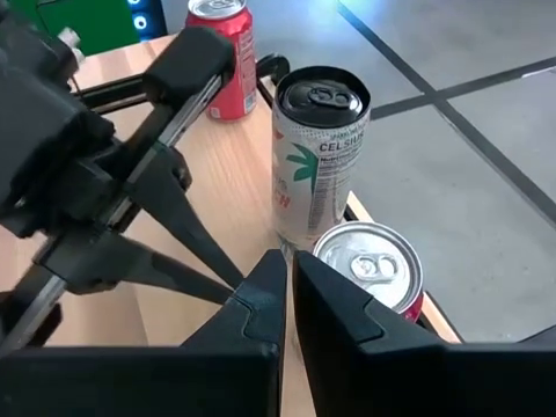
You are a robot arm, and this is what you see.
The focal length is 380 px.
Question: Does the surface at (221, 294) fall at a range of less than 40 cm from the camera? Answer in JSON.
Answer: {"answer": true}

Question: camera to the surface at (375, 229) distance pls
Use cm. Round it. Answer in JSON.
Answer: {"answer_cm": 20}

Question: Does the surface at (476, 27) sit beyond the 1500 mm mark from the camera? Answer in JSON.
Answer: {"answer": true}

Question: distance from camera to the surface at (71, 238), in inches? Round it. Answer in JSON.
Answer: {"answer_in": 6}

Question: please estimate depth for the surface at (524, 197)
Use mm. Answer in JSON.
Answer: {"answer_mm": 1440}

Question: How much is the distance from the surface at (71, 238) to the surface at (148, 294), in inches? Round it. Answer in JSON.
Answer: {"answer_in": 7}

